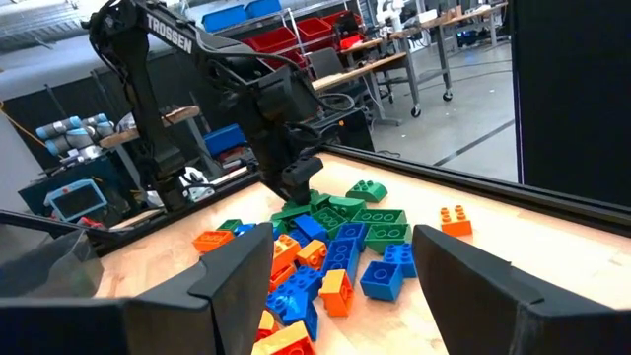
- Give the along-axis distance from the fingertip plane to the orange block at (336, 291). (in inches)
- I'd say 5.8 in.
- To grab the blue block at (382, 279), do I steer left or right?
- My answer: right.
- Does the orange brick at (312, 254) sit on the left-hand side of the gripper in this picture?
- Yes
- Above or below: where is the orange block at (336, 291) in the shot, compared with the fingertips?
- The orange block at (336, 291) appears below the fingertips in the shot.
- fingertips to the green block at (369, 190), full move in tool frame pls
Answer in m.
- In the gripper frame, the offset from the fingertips to the green block at (369, 190) is 0.069 m right, 0.134 m down and 0.364 m forward.
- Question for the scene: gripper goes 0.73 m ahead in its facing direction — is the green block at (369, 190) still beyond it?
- No
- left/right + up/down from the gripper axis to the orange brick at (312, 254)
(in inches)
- The gripper should go 0.7 in left and 6.1 in down.
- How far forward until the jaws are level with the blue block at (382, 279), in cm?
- 16.1 cm.
